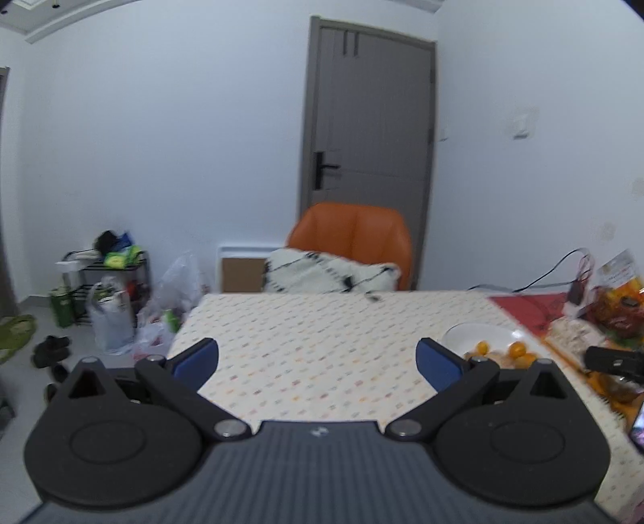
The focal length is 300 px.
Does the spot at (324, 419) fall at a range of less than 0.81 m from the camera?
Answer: yep
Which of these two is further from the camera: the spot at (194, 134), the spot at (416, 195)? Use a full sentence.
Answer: Between the spot at (416, 195) and the spot at (194, 134), the one that lies farther from the camera is the spot at (416, 195).
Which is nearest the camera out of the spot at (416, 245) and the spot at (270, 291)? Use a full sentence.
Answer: Of the spot at (416, 245) and the spot at (270, 291), the camera is closer to the spot at (270, 291).
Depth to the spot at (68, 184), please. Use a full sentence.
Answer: The camera sees the spot at (68, 184) at a depth of 1.49 m.
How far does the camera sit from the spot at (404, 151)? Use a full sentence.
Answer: The spot at (404, 151) sits 1.77 m from the camera.
